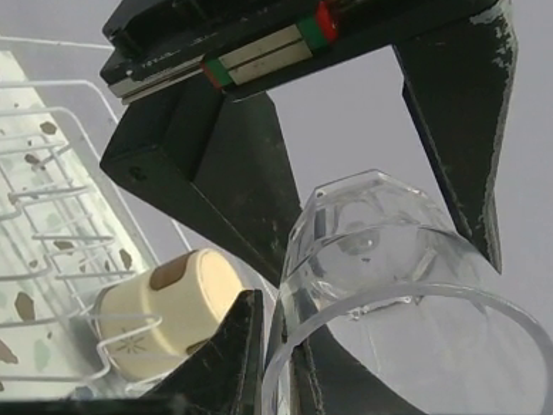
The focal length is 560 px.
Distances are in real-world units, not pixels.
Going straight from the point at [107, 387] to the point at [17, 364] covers 7.6 cm.
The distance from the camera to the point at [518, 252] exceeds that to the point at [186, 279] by 9.9 cm.
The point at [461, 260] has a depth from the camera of 12.9 cm.
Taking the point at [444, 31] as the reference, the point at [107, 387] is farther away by 29.2 cm.
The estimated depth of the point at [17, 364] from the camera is 34.1 cm.
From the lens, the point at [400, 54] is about 11.1 cm away.
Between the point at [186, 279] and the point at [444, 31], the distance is 28.4 cm.
